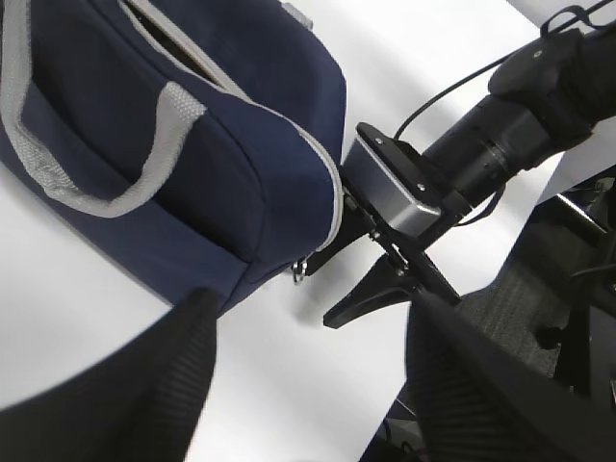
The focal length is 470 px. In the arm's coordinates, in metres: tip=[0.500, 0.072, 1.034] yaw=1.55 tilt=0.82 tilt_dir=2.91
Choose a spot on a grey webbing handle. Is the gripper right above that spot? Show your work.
Grey webbing handle: pixel (17, 58)
Going straight down, the gripper lands at: (230, 401)
Offset right in the image ≈ -0.119 m
Offset up in the image ≈ 0.127 m
Image right, in the arm's axes = (cos(yaw), sin(yaw)) = (cos(1.55), sin(1.55)) = (0.021, 1.000)
Image up, in the arm's axes = (-sin(yaw), cos(yaw)) = (-1.000, 0.021)
Move = offset right × image right + offset up × image up = -0.119 × (0.021, 1.000) + 0.127 × (-1.000, 0.021) = (-0.129, -0.116) m
New position = tip + move = (0.500, 0.072) + (-0.129, -0.116) = (0.371, -0.044) m
Length of the move = √((-0.129)² + (-0.116)²) = 0.173 m
Lined up (within 0.02 m)? 0.173 ≥ 0.02, so no
